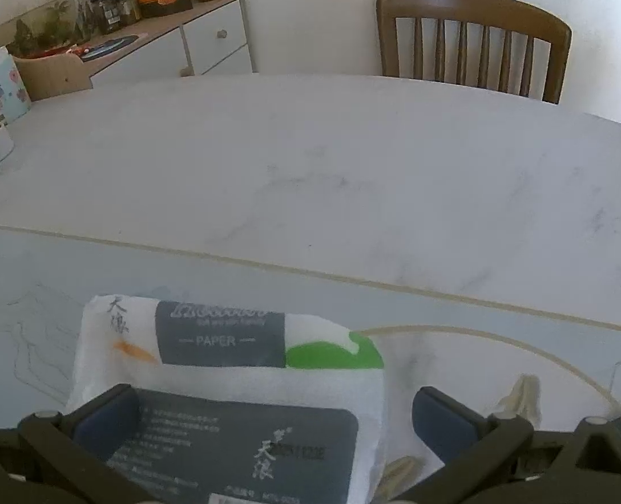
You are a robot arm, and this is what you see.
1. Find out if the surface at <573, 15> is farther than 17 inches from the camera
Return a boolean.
true
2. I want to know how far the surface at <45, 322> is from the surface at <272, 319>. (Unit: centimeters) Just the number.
18.8
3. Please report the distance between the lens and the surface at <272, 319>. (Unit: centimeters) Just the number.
12.2
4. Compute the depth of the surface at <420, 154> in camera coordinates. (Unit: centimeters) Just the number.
32.0
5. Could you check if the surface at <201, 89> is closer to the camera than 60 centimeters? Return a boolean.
true
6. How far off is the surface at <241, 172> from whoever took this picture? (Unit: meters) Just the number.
0.321
